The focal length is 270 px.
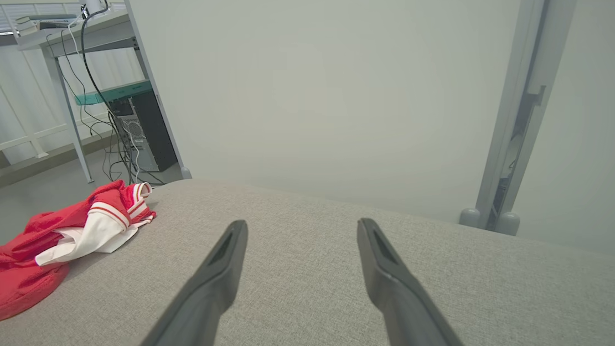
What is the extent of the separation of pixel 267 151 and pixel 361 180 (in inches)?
11.90

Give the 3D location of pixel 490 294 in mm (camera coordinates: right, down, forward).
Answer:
(177, 117, 255)

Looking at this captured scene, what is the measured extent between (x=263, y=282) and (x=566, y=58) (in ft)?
1.949

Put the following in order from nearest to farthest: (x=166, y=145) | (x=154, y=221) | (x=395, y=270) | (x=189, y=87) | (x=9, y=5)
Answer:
(x=395, y=270) → (x=154, y=221) → (x=189, y=87) → (x=166, y=145) → (x=9, y=5)

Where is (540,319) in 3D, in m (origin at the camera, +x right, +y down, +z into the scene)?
(0.204, 0.127, 0.225)

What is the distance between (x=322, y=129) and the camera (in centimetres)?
72.6

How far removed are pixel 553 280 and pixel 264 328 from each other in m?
0.297

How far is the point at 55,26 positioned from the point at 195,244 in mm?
1355

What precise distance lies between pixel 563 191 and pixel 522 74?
244mm

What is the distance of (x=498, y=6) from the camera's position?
1.583ft

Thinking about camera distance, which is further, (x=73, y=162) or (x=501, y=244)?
(x=73, y=162)

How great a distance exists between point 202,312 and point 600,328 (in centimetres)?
32.7

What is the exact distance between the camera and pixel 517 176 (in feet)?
1.859

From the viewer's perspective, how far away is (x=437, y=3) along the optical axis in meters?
0.520

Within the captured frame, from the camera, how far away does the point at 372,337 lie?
8.67 inches

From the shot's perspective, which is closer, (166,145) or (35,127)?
(166,145)

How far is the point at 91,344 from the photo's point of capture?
0.240m

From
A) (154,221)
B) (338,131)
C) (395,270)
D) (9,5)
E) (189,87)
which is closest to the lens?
(395,270)

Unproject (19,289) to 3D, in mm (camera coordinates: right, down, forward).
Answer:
(-344, 136, 288)

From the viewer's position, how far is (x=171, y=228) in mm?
414

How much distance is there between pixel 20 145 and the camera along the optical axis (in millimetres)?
2046

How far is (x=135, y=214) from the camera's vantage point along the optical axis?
427mm

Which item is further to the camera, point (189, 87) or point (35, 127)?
point (35, 127)
